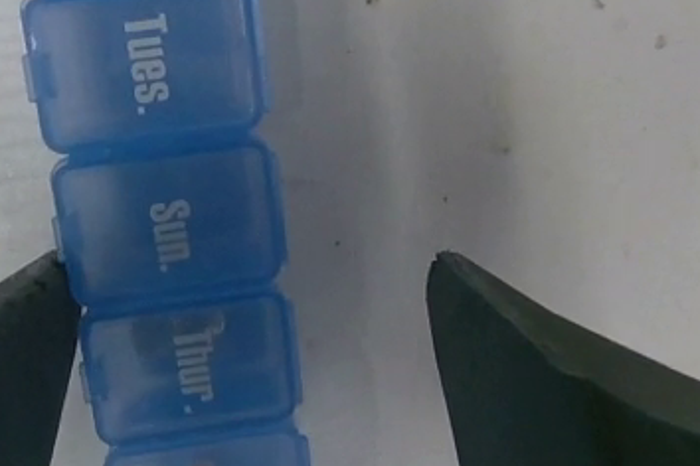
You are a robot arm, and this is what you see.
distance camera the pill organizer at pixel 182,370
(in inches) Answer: Roughly 5.6 in.
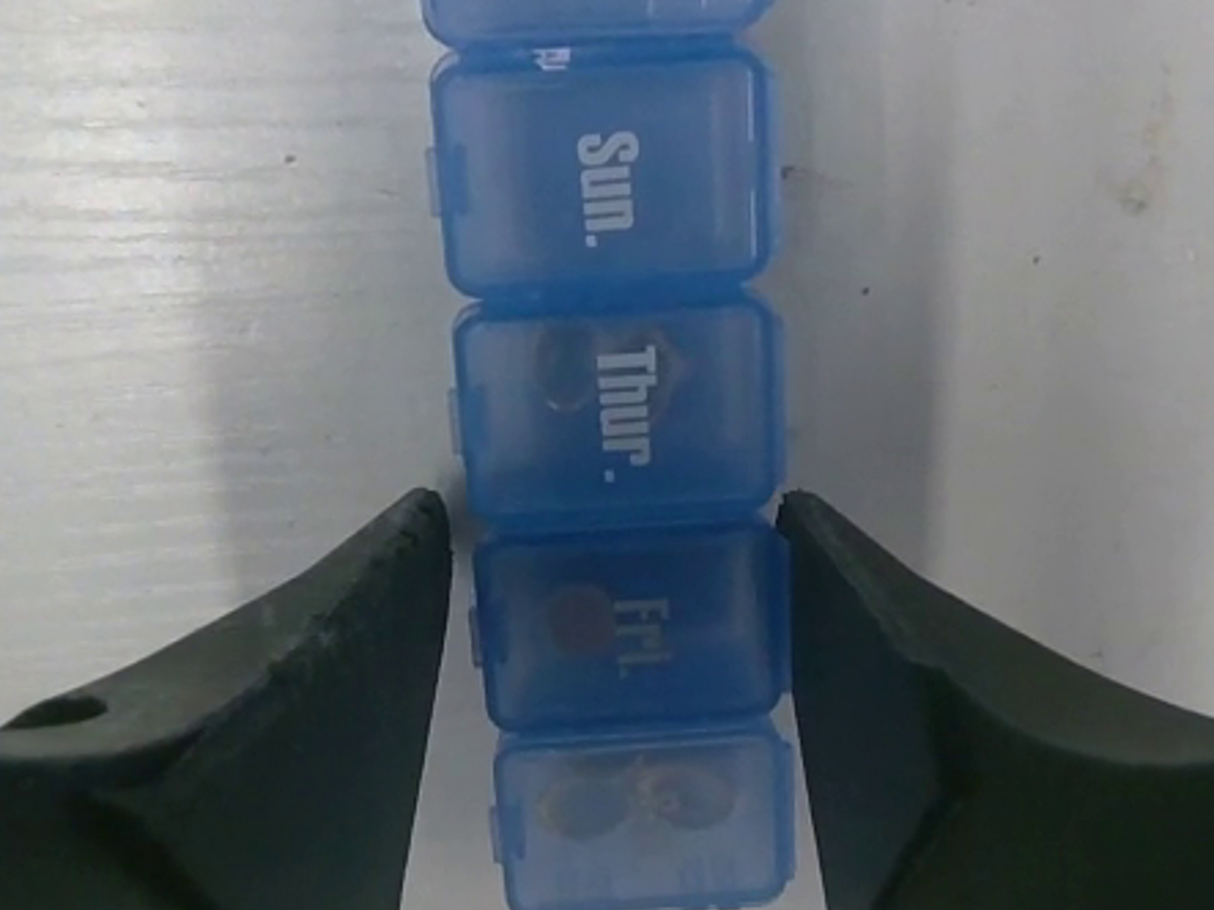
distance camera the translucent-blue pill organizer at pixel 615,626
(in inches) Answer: Roughly 5.2 in.
